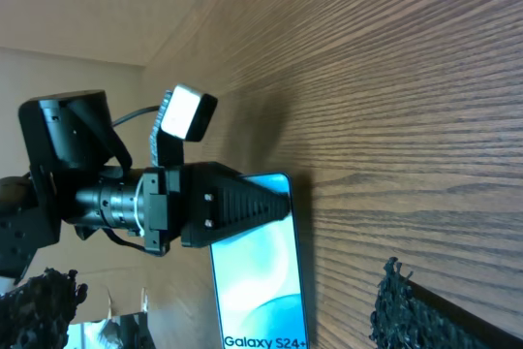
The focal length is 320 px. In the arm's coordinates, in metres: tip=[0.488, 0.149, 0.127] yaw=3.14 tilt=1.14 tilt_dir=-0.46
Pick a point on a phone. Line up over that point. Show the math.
Phone: pixel (256, 270)
Where the gripper would land: (470, 241)
Gap right in the image ≈ -0.140 m
Gap up in the image ≈ -0.049 m
Image right, in the arm's axes = (cos(yaw), sin(yaw)) = (cos(3.14), sin(3.14)) = (-1.000, 0.002)
Image up, in the arm's axes = (-sin(yaw), cos(yaw)) = (-0.002, -1.000)
Move = gap right × image right + gap up × image up = -0.140 × (-1.000, 0.002) + (-0.049) × (-0.002, -1.000) = (0.140, 0.049) m
Target = tip + move = (0.488, 0.149) + (0.140, 0.049) = (0.628, 0.198) m
Distance to move = √(0.140² + 0.049²) = 0.148 m
Lined up already (within 0.02 m)? 0.148 ≥ 0.02, so no
